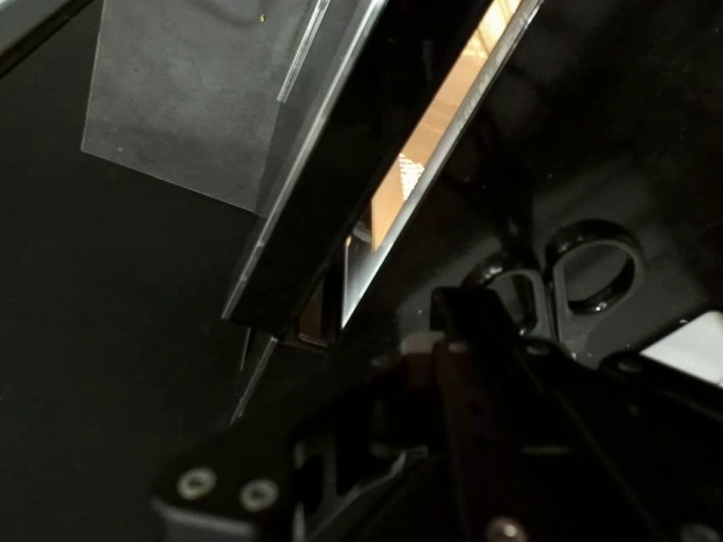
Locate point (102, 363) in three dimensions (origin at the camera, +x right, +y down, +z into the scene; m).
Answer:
(-0.188, 0.067, 0.404)

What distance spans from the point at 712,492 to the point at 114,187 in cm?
55.7

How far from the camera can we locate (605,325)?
0.850 feet

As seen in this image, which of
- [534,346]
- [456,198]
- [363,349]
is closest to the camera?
[534,346]

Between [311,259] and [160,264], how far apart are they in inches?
12.03

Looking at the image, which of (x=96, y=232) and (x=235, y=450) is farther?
(x=96, y=232)

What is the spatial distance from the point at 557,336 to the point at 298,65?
324 mm

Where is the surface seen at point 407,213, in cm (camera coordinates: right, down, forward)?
(1.8, -2.3, 22.3)

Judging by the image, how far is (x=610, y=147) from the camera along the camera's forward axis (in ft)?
0.640

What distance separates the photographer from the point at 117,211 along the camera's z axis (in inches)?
20.37

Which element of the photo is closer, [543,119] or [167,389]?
[543,119]

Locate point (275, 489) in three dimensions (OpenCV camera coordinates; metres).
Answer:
(-0.013, 0.034, 0.086)

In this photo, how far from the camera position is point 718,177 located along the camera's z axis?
0.668 feet

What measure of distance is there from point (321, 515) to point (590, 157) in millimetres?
158

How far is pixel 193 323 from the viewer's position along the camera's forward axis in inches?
18.31

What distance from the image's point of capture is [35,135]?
0.547 m

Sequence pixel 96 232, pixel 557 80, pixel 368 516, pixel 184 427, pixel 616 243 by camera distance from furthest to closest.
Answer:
pixel 96 232 > pixel 184 427 > pixel 557 80 > pixel 616 243 > pixel 368 516

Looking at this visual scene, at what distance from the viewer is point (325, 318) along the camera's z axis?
284 millimetres

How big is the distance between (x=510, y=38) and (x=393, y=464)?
0.135 m

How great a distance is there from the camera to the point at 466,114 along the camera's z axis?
0.631ft

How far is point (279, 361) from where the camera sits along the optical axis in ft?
0.900

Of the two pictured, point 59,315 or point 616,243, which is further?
point 59,315

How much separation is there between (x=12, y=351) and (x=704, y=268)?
16.43 inches
